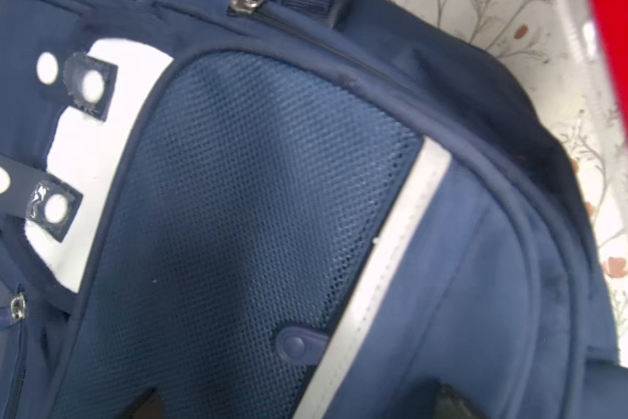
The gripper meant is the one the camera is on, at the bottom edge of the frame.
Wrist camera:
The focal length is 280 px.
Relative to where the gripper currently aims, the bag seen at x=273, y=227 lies 7 millimetres to the left and 50 millimetres up.
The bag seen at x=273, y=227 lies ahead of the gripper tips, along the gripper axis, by 26 millimetres.
